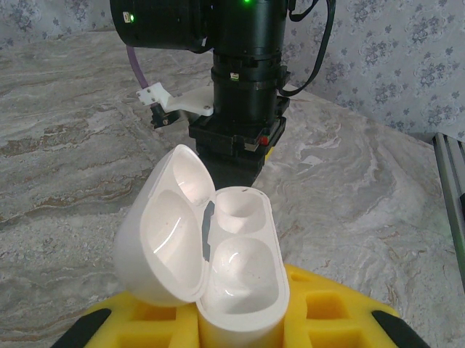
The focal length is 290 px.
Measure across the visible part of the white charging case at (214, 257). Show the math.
Actual size ≈ 3.9 cm
Edge pixels: (131, 207), (287, 302)
Apparent size = √((287 − 131)² + (302 − 207)²) = 183 px
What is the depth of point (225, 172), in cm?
26.4
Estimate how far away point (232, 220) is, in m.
0.091
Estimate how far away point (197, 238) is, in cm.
7.1
